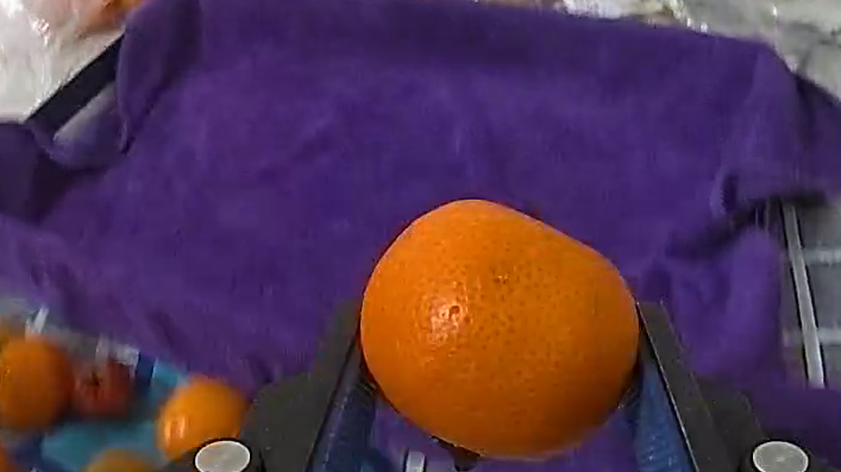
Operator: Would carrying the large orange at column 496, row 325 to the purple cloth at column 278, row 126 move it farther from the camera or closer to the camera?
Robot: farther
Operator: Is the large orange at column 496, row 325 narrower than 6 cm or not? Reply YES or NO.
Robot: YES
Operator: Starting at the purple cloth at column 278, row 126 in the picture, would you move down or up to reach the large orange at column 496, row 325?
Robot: down
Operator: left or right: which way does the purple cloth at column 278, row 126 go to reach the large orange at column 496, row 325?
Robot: right
